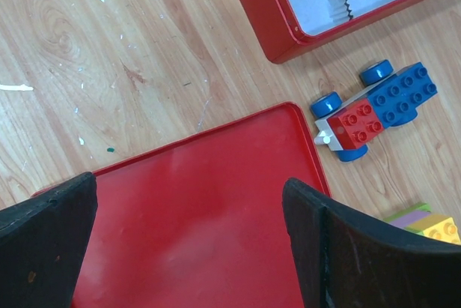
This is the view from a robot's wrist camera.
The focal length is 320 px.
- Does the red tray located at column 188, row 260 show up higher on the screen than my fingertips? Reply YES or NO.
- NO
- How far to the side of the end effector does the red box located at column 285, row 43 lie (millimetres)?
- 74 millimetres to the right
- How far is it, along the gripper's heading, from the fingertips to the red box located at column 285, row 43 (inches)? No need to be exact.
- approx. 6 inches
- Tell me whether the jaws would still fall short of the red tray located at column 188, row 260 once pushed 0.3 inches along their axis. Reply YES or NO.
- YES
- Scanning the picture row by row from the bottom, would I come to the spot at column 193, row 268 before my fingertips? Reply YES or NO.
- YES
